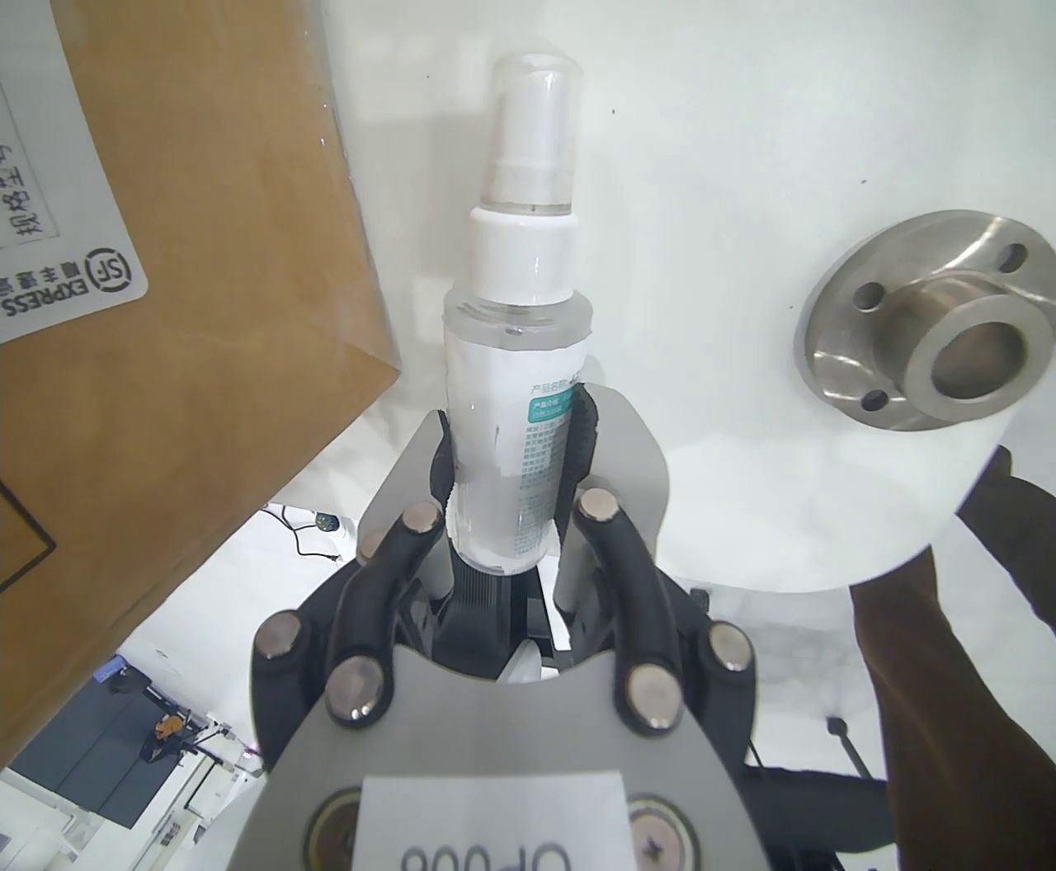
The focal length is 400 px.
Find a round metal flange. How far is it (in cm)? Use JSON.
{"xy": [933, 327], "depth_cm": 7.6}
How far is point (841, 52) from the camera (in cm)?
7.2
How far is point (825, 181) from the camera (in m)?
0.085
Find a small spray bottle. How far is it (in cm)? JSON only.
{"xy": [515, 325], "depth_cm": 9.1}
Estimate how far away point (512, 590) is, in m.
0.767
